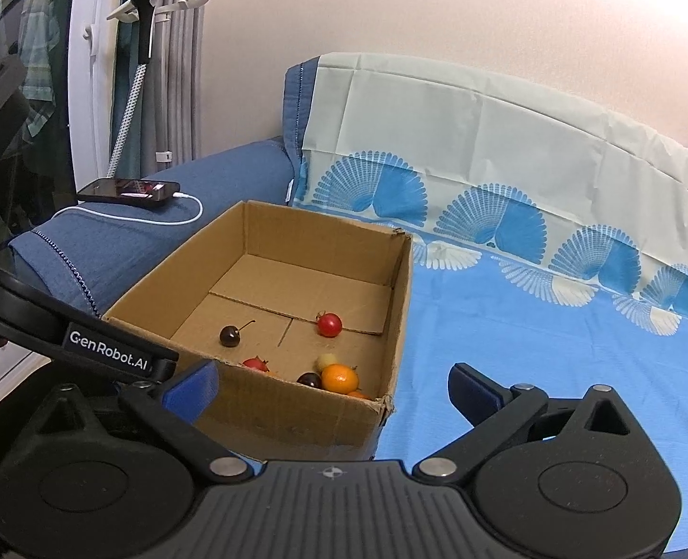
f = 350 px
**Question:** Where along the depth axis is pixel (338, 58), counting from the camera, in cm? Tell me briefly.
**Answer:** That's 74.8 cm.

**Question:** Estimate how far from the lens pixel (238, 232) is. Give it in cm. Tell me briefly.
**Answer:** Somewhere near 57.5 cm.

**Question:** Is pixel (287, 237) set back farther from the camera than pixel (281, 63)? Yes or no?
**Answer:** No

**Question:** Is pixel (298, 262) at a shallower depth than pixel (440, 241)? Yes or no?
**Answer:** Yes

